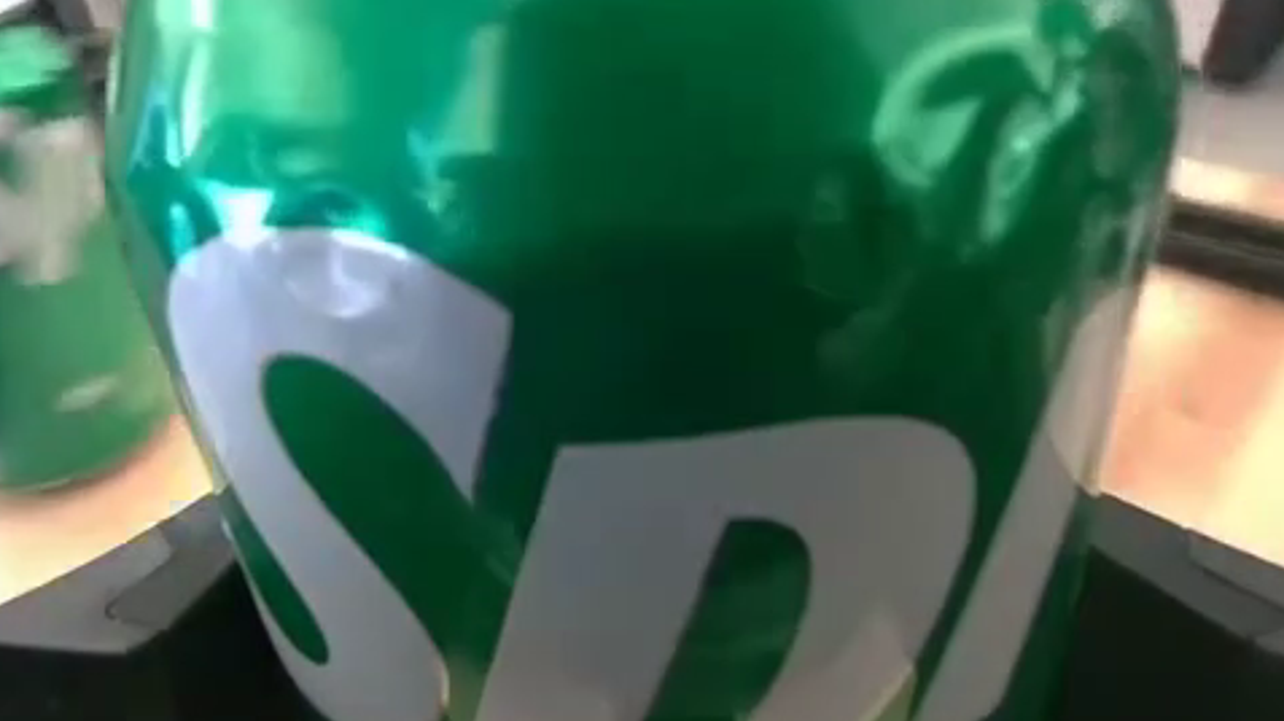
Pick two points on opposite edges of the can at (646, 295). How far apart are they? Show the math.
True size ≈ 6.8 cm
Opposite edges: (141, 295), (1137, 295)
Apparent size = 1137 - 141 = 996 px
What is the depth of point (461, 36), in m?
0.047
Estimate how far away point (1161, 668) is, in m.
0.065
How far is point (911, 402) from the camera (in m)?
0.052
